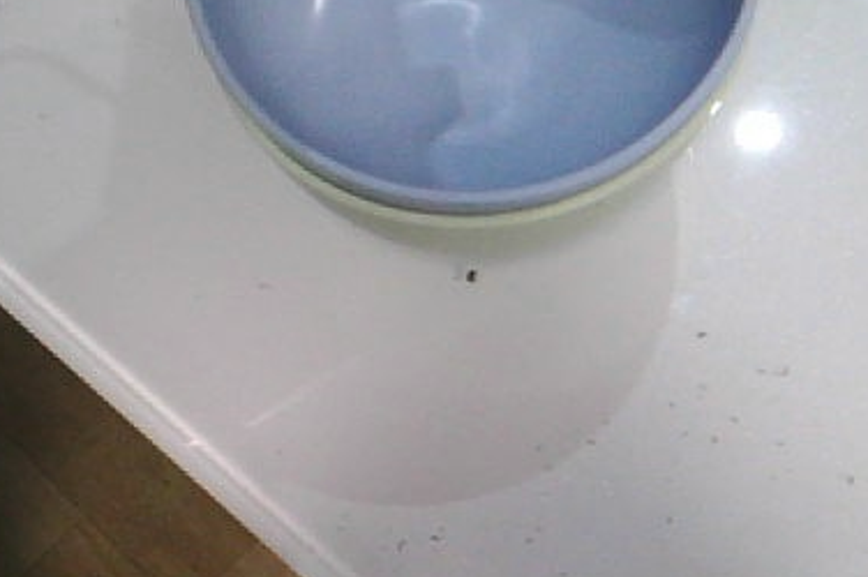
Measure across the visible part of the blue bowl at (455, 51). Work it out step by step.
True size ≈ 12.3 cm
Edge pixels: (206, 51), (730, 51)
Size in the image = 730 - 206 = 524 px
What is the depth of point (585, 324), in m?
0.317
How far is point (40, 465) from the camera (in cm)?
112.2
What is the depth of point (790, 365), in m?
0.309
